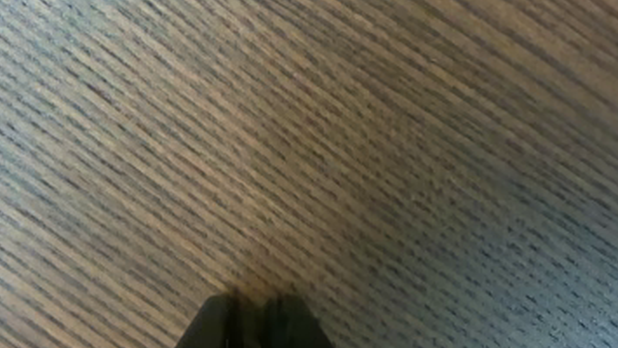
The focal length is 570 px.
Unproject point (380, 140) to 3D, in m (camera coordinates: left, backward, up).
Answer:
(-0.012, -0.096, 0.006)

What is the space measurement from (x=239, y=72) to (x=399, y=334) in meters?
0.055

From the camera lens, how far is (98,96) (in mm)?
90

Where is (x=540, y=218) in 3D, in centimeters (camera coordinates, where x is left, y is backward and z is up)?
(-3.9, -10.2, -0.7)

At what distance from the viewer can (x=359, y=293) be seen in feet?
0.336

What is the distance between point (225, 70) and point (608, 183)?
6.8cm

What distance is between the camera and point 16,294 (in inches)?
3.82

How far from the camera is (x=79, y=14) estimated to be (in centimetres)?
8.6

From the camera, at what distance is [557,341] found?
0.108 meters

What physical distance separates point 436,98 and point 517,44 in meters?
0.016

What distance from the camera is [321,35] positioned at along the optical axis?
0.090 metres

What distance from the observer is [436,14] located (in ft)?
0.299

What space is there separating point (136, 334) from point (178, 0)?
0.059 metres

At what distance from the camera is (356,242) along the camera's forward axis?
0.328ft

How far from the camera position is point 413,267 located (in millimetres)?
102

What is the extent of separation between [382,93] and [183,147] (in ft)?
0.112

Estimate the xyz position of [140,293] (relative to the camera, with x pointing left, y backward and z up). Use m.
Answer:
(0.030, -0.099, -0.021)
